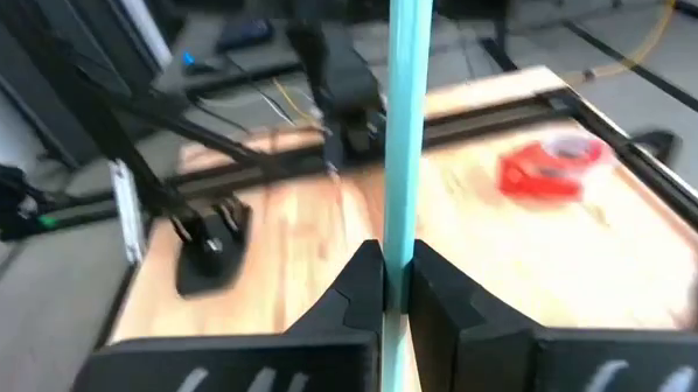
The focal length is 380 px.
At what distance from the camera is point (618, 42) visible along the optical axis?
2.592 m

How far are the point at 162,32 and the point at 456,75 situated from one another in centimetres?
239.8

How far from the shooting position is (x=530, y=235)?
473mm

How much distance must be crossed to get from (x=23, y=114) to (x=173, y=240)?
2.695 m

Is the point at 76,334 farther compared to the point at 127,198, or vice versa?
the point at 127,198

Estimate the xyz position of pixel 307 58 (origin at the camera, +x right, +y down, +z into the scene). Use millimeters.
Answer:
(-95, -318, 872)

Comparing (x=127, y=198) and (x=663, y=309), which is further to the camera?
(x=127, y=198)

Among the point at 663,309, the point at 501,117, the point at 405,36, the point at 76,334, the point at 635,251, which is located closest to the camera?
the point at 405,36

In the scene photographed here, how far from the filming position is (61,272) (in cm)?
179.6

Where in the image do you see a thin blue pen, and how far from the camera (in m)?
(400,121), 0.078 m

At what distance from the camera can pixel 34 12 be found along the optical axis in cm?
45.1

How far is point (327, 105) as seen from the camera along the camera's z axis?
0.560m

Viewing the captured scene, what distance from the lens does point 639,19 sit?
2776mm

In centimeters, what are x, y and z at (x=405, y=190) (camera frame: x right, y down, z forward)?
(1.3, -0.1, 8.4)

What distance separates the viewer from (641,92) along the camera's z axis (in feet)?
6.965

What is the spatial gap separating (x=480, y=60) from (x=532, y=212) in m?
2.568

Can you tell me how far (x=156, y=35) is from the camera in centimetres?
304.3

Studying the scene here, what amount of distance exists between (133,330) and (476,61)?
2806mm

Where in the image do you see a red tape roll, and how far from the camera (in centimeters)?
(552,169), 47.8 centimeters
